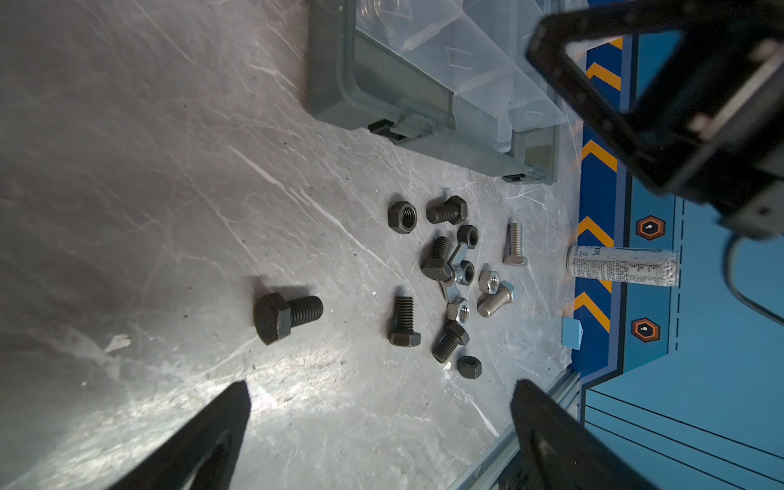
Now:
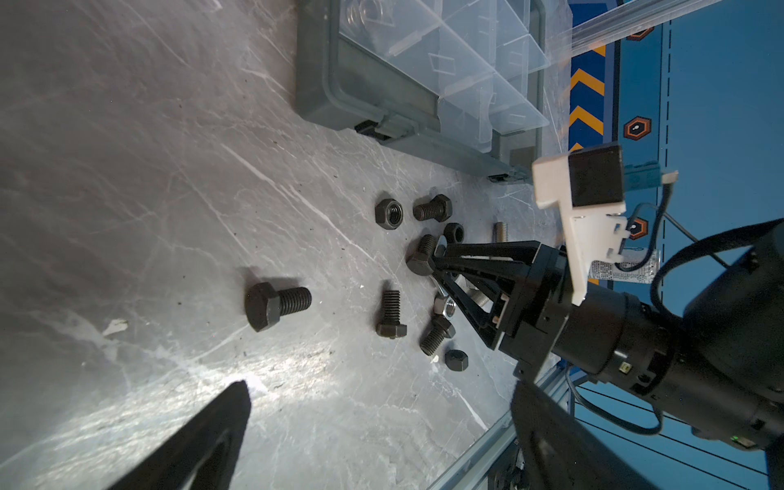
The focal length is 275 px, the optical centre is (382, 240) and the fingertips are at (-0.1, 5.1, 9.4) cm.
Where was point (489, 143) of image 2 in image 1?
[509, 141]
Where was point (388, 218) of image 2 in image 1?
[402, 221]
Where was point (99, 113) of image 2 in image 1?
[99, 114]
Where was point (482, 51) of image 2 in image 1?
[502, 44]
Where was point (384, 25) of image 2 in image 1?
[400, 16]
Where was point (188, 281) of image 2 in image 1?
[194, 292]
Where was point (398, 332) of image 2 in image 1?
[411, 341]
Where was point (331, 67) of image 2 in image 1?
[347, 62]
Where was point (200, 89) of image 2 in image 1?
[206, 87]
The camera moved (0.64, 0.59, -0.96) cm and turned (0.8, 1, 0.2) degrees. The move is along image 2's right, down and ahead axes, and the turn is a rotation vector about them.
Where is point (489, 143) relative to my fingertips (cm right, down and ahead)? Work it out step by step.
In image 1: (509, 141)
Lens distortion: small
Corrected for the turn = (509, 141) rotated by (-0.8, -1, -0.2) degrees = (502, 146)
Shift in x = 502 − 489 = 13 px
Pixels from centre = 502 − 382 = 120 px
Depth = (focal length × move right − pixels from centre × move ahead) ÷ shift = (275 × 0.64 − 120 × (-0.96)) ÷ 13 = (176 − (-115.2)) ÷ 13 = 291.2 ÷ 13 = 22.4 cm
Right of the camera ≈ 8.8 cm
Down from the camera ≈ -7.4 cm
Offset = (right, down, depth) − fingertips = (8.8, -7.4, 22.4) − (-0.1, 5.1, 9.4) = (8.9, -12.5, 13.0) cm
Is that point where the fingertips would close? no
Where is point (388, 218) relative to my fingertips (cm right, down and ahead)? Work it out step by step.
In image 1: (402, 221)
Lens distortion: small
Corrected for the turn = (402, 221) rotated by (-0.8, -1, -0.2) degrees = (397, 225)
Shift in x = 397 − 388 = 9 px, too small to triangulate
Estimated depth ≈ 21.5 cm
Right of the camera = (x − centre x) × depth ÷ focal length = (388 − 382) × 21.5 ÷ 275 = 0.5 cm
Down from the camera = (y − centre y) × depth ÷ focal length = (218 − 240) × 21.5 ÷ 275 = -1.7 cm
Offset = (right, down, depth) − fingertips = (0.5, -1.7, 21.5) − (-0.1, 5.1, 9.4) = (0.6, -6.8, 12.1) cm
Is that point where the fingertips would close? no
